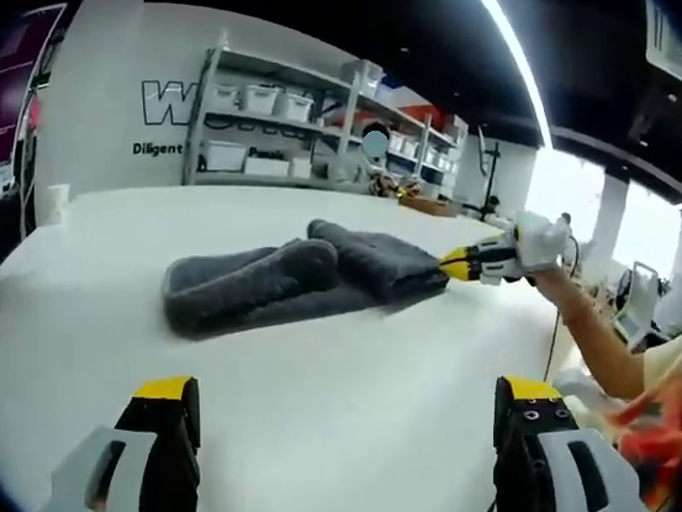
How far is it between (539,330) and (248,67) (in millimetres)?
2852

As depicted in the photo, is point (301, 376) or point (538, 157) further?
point (538, 157)

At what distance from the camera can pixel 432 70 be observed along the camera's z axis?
3.072m

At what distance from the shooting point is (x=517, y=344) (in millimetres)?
260

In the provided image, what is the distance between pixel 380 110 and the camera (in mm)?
3048

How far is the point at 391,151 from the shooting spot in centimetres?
324.9

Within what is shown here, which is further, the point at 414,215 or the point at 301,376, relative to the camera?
the point at 414,215

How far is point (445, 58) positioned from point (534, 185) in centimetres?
350.6

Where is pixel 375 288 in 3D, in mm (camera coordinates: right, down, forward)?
(40, 37, 301)

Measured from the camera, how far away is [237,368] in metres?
0.171

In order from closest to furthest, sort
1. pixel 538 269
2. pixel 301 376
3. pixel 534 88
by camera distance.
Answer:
pixel 301 376
pixel 538 269
pixel 534 88

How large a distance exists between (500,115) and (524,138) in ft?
3.325

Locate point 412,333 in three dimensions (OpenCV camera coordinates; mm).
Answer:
(75, 81, 260)

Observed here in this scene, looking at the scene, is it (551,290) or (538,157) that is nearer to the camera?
(551,290)

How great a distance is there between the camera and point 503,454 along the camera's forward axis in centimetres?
5.8

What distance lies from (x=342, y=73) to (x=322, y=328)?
3.368 metres

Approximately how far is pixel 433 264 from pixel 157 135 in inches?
107.29

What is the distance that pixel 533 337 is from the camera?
0.923 feet

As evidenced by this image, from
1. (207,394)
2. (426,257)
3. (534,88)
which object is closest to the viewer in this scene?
(207,394)

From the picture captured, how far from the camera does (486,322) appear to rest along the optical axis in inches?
12.08

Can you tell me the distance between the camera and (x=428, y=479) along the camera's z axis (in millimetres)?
105

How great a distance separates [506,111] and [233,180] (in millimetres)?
4717

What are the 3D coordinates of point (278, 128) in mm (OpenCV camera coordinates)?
(-732, -1481, 2733)
